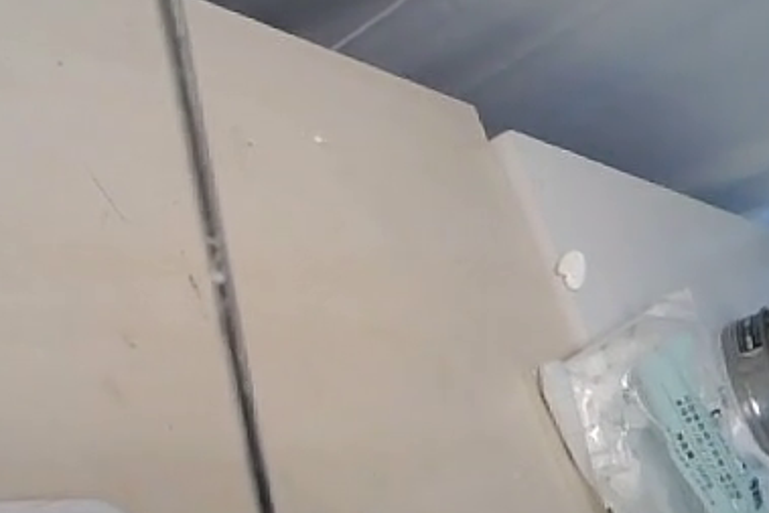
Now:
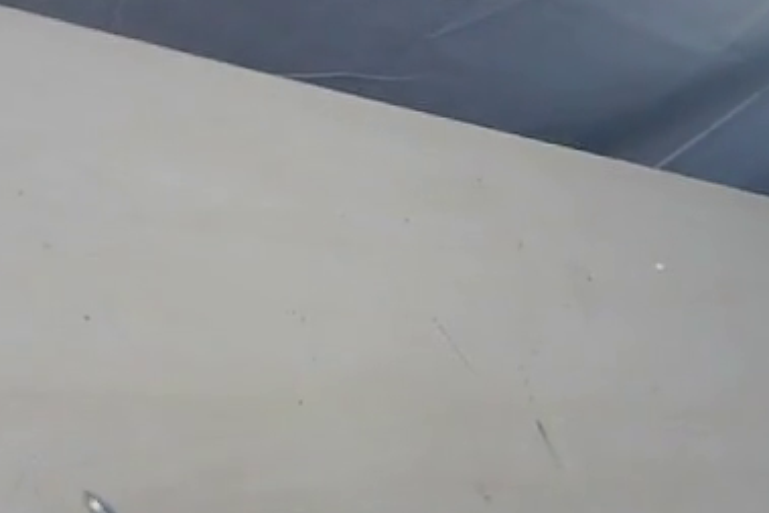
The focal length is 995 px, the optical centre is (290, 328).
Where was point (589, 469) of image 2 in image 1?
[237, 323]
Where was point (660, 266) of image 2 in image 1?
[319, 139]
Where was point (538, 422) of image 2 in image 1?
[190, 277]
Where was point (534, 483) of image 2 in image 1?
[182, 334]
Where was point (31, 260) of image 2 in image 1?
out of view
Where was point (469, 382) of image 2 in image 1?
[122, 234]
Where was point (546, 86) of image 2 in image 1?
out of view
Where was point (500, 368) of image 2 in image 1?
[155, 222]
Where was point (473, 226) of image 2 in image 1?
[136, 79]
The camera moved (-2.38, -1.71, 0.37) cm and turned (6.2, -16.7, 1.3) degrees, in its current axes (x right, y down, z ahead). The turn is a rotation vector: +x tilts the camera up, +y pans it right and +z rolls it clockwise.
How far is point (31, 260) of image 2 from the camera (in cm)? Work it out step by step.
Same point in image 1: out of view, so can't triangulate
Depth ≈ 34.1 cm
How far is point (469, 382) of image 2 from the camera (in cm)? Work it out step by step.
Same point in image 1: (122, 234)
Lens distortion: small
Corrected for the turn = (122, 234) rotated by (-6.2, 16.7, -1.3) degrees = (414, 343)
Parallax in x = 414 − 469 = -55 px
Pixels from centre = 414 − 290 = 124 px
Depth = (focal length × move right − pixels from centre × move ahead) ÷ parallax = (995 × (-2.38) − 124 × 0.37) ÷ (-55) = (-2368.1 − 45.88) ÷ (-55) = -2413.98 ÷ (-55) = 43.9 cm
